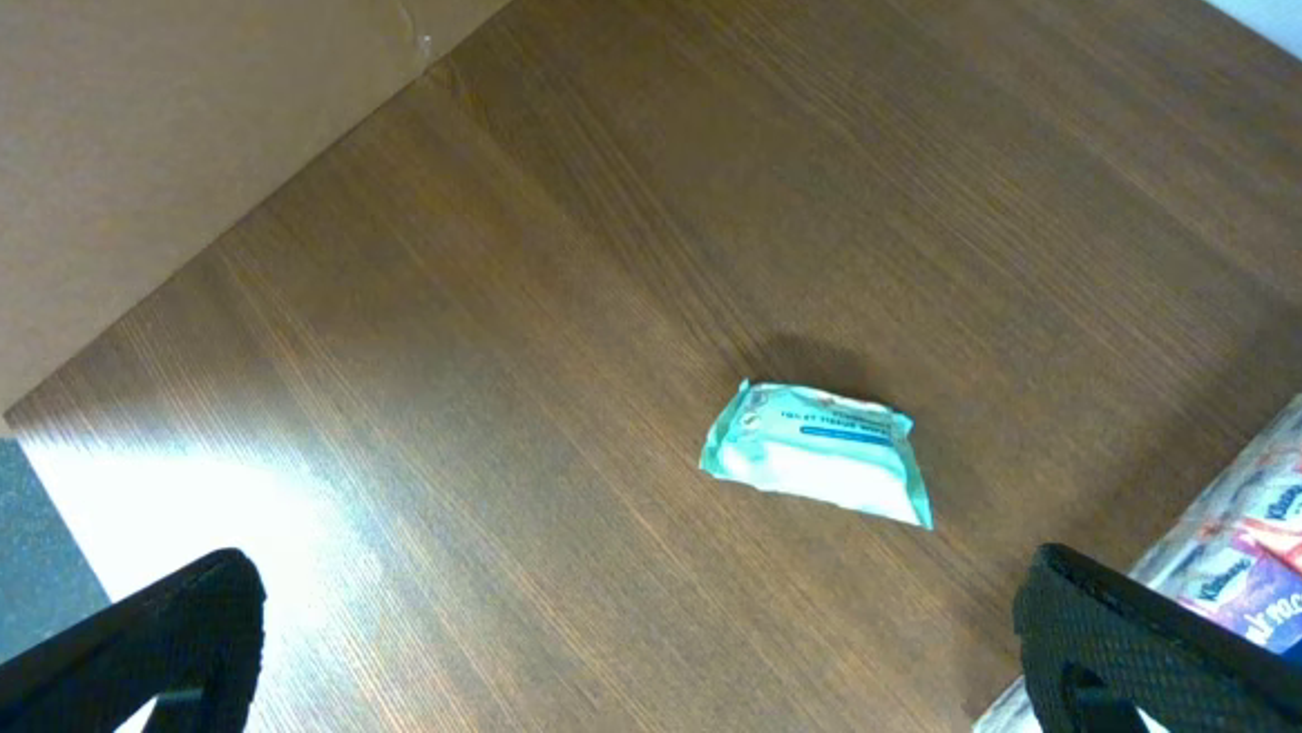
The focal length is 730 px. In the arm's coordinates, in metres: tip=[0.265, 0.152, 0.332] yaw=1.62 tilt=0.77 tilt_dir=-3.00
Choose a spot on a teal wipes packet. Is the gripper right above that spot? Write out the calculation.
Teal wipes packet: at (811, 443)
Where the gripper would land: (717, 571)
Gap right in the picture ~ 0.051 m
Gap up in the picture ~ 0.066 m
Picture right, in the arm's axes = (cos(yaw), sin(yaw)) = (cos(1.62), sin(1.62)) = (-0.049, 0.999)
Picture up, in the arm's axes = (-sin(yaw), cos(yaw)) = (-0.999, -0.049)
Move = gap right * picture right + gap up * picture up = 0.051 * (-0.049, 0.999) + 0.066 * (-0.999, -0.049) = (-0.068, 0.048) m
New position = tip + move = (0.265, 0.152) + (-0.068, 0.048) = (0.197, 0.200) m
Length of the move = sqrt((-0.068)**2 + 0.048**2) = 0.083 m
Lined up (within 0.02 m)? 0.083 >= 0.02, so no
